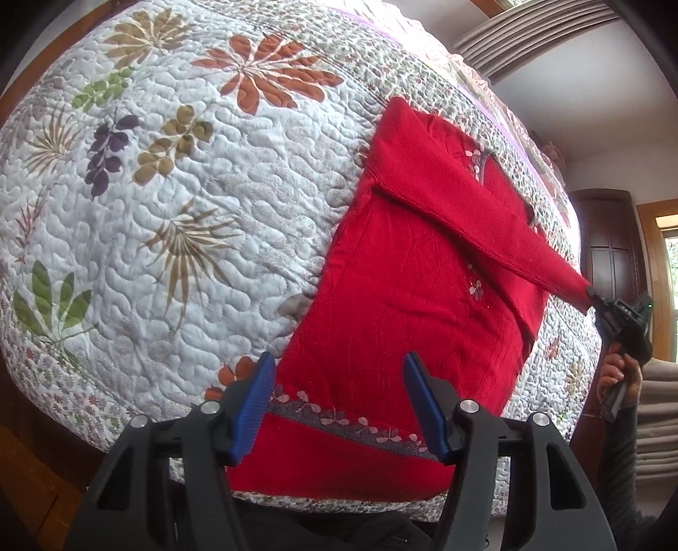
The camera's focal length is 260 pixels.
Operator: From the camera, how far is the point at x=296, y=491?
Robot: Approx. 247 mm
Operator: For this image, determine the depth of the point at x=367, y=310.
Robot: Approx. 280 mm
Operator: Estimate how far from the lens the point at x=456, y=332 is.
Robot: Approx. 319 mm
Operator: How far does the camera sit from the point at x=360, y=239?
Robot: Approx. 283 mm
Operator: Depth reading at the point at x=370, y=283?
Robot: Approx. 283 mm
Operator: Less than 730 mm between the lens and the point at x=443, y=477?
Robot: Yes
Operator: The point at x=443, y=477 is how far from the point at x=367, y=310?
Robot: Approx. 321 mm
